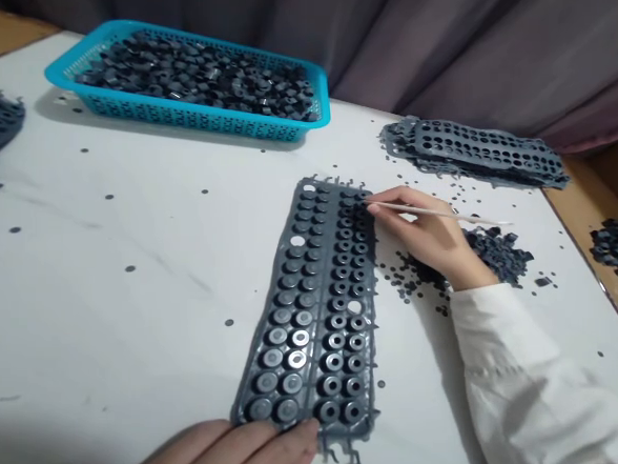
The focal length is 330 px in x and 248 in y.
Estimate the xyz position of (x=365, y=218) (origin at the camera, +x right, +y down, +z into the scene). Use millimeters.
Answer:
(65, -21, 368)

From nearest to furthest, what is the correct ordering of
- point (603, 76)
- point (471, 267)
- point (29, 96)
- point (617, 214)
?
1. point (471, 267)
2. point (29, 96)
3. point (603, 76)
4. point (617, 214)

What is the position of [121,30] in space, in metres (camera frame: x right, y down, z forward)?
(-0.234, -0.330, 0.376)

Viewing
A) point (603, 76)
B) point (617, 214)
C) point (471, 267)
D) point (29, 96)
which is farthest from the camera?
point (617, 214)

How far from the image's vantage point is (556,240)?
0.442 meters

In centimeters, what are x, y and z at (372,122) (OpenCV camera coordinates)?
(10.4, -23.4, 48.9)

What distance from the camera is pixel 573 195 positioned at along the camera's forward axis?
50.9 cm

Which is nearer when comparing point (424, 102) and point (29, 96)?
point (29, 96)

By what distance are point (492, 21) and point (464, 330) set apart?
476mm

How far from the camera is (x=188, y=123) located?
374 millimetres

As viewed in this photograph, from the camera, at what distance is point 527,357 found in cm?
25.8

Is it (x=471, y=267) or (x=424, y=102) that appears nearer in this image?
(x=471, y=267)

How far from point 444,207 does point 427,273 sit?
4.20 inches

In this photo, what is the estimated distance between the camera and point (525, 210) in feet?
1.515

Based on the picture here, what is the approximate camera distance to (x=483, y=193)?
461 mm

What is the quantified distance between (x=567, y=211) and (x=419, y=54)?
404mm

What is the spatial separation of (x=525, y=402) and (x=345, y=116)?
468mm

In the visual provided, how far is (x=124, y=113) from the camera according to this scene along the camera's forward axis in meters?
0.357

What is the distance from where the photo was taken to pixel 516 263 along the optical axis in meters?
0.389

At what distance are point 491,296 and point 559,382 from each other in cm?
7.8

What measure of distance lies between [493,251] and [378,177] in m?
0.184

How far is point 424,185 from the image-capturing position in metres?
0.435
